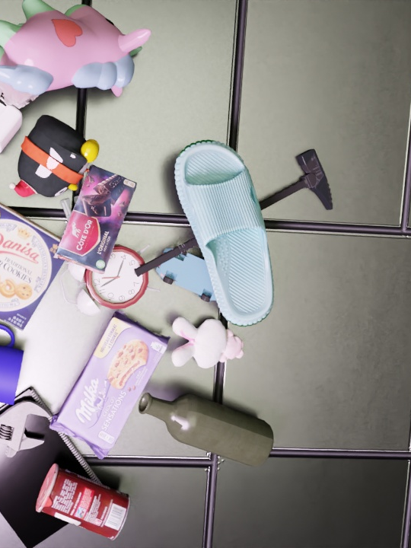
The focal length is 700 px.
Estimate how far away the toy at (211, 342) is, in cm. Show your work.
Edge pixels: (172, 352), (243, 352)
Actual size ~ 10.7 cm
Size in the image = 243 - 172 = 71 px
Depth = focal length * actual size / size in the image = 700 * 10.7 / 71 = 105.5 cm
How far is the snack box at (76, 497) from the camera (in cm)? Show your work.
Edge pixels: (41, 485), (126, 518)
Actual size ~ 13.2 cm
Size in the image = sqrt((126 - 41)**2 + (518 - 485)**2) = 91 px
Depth = focal length * actual size / size in the image = 700 * 13.2 / 91 = 101.5 cm
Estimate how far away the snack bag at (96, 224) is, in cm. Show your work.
Edge pixels: (112, 172), (78, 264)
Actual size ~ 14.0 cm
Size in the image = sqrt((112 - 78)**2 + (264 - 172)**2) = 98 px
Depth = focal length * actual size / size in the image = 700 * 14.0 / 98 = 100.0 cm
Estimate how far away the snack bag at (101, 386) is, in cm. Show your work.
Edge pixels: (144, 327), (79, 439)
Actual size ~ 19.0 cm
Size in the image = sqrt((144 - 79)**2 + (439 - 327)**2) = 129 px
Depth = focal length * actual size / size in the image = 700 * 19.0 / 129 = 103.1 cm
